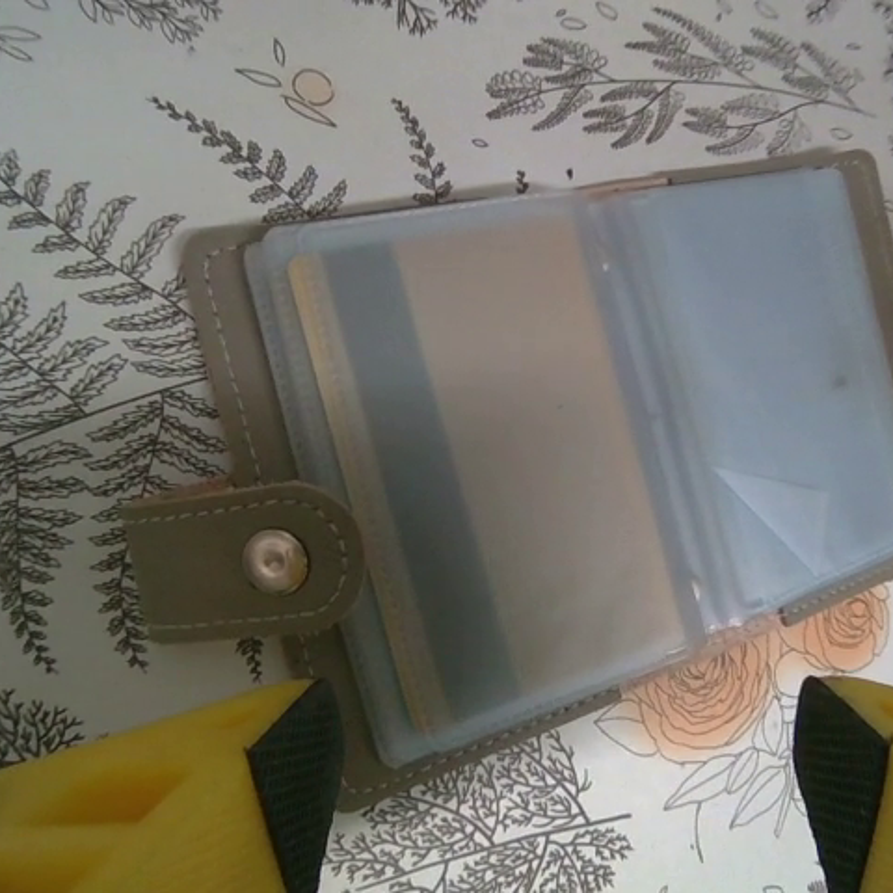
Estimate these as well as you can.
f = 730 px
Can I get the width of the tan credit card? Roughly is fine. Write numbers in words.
five centimetres
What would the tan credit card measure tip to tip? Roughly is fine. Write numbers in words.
nine centimetres
